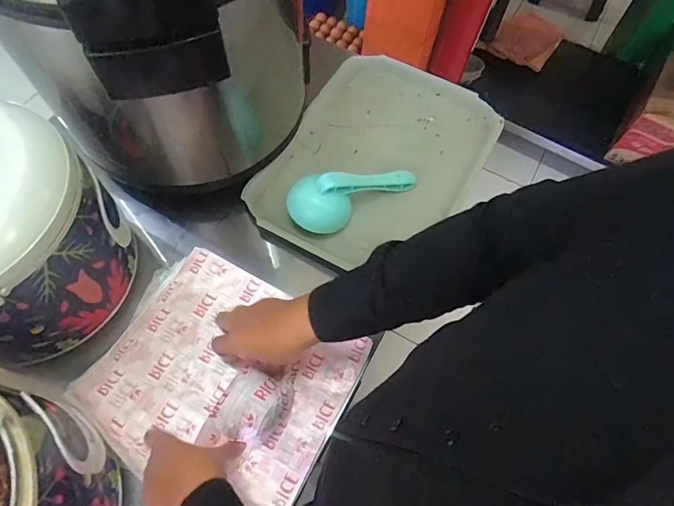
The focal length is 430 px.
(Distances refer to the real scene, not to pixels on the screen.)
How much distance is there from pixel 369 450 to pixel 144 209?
47.2 cm

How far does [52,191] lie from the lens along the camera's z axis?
46.9 centimetres

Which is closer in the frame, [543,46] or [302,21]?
[302,21]

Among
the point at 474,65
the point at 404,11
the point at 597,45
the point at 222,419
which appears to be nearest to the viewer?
the point at 222,419

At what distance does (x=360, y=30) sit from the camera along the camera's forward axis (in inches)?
62.53

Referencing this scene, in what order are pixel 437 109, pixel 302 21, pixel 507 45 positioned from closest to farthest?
pixel 302 21, pixel 437 109, pixel 507 45

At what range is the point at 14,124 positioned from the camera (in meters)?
0.445

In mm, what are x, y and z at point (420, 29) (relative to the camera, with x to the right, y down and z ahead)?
(271, -721, 1402)

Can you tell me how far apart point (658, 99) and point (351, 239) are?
141.5 centimetres

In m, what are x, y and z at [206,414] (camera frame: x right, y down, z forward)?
(-0.160, 0.198, 0.532)

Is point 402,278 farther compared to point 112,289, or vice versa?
point 112,289

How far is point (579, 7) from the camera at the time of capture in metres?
2.240

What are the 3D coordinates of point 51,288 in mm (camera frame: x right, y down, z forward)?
(-292, 36, 446)

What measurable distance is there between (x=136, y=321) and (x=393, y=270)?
0.370 m

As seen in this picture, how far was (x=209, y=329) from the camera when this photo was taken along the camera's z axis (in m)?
0.573

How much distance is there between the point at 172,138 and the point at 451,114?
0.461 metres

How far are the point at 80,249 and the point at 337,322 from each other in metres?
0.283

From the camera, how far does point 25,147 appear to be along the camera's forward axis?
0.450 meters

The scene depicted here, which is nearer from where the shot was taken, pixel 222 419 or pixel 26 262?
pixel 26 262

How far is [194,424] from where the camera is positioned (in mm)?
526

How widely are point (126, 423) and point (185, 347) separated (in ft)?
0.355

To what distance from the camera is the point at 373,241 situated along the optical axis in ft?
2.121

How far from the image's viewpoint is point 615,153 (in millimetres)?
1575
